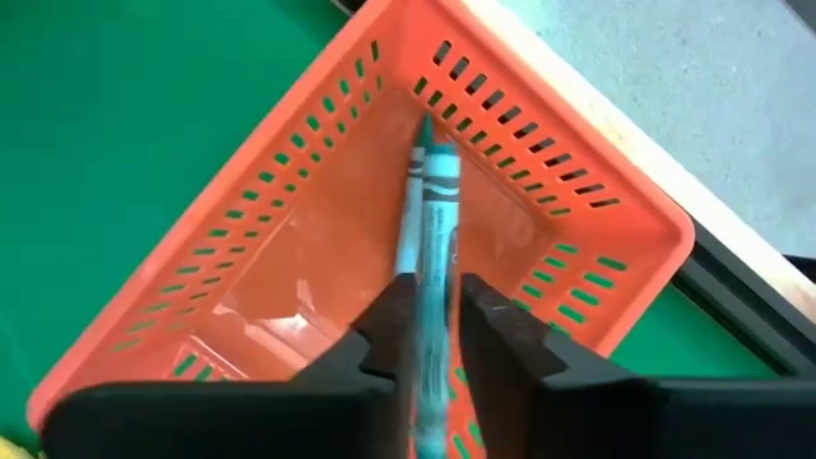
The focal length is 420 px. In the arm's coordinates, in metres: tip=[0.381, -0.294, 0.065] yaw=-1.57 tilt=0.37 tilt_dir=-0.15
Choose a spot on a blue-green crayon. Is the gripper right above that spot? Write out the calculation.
Blue-green crayon: at (431, 203)
Where the gripper would land: (445, 296)
Gap right in the picture ≈ -0.005 m
Gap up in the picture ≈ 0.023 m
Picture right, in the arm's axes = (cos(yaw), sin(yaw)) = (cos(-1.57), sin(-1.57)) = (0.001, -1.000)
Picture up, in the arm's axes = (-sin(yaw), cos(yaw)) = (1.000, 0.001)
Move = gap right × picture right + gap up × picture up = -0.005 × (0.001, -1.000) + 0.023 × (1.000, 0.001) = (0.023, 0.005) m
Target = tip + move = (0.381, -0.294) + (0.023, 0.005) = (0.404, -0.289) m
Length of the move = √(0.023² + 0.005²) = 0.024 m
Lined up (within 0.02 m)? 0.024 ≥ 0.02, so no
